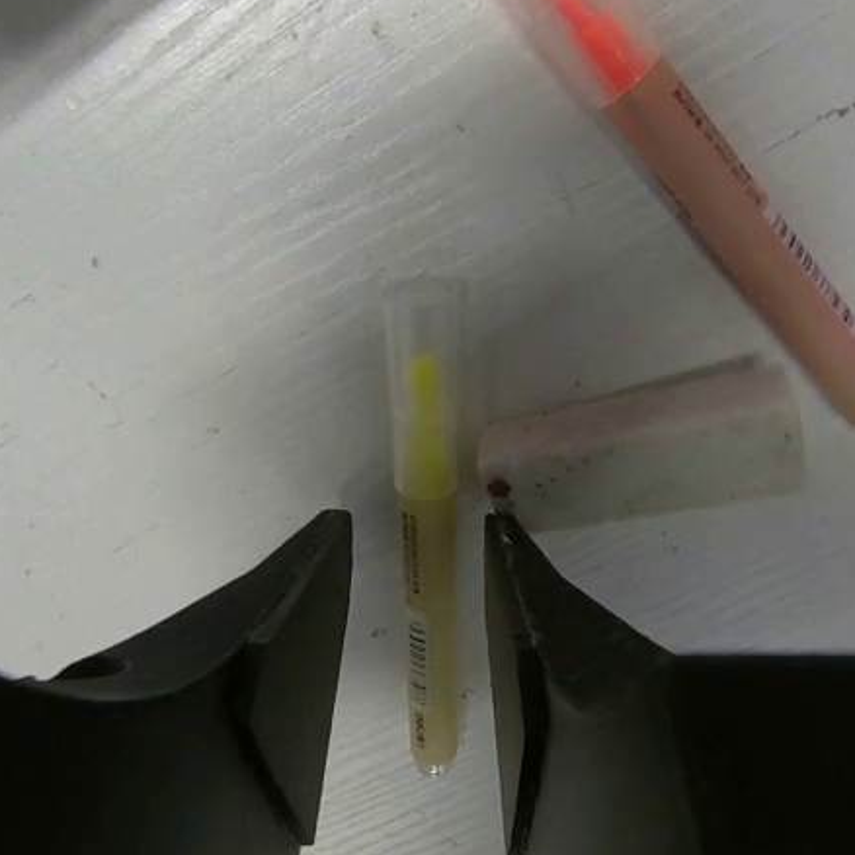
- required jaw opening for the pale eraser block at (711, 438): 1 inch
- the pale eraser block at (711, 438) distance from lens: 5 inches
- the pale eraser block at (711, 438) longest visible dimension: 2 inches
